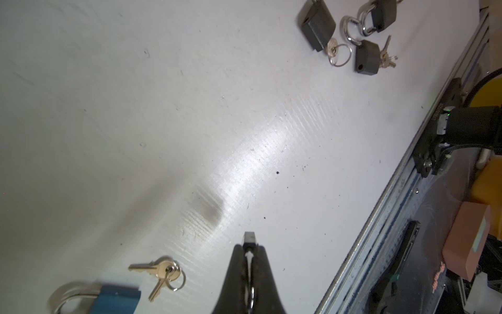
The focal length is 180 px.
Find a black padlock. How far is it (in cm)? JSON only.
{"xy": [384, 13], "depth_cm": 20.1}
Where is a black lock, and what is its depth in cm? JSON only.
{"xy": [318, 25], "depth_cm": 15.7}
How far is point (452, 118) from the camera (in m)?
0.31
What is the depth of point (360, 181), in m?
0.25
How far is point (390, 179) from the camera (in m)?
0.29
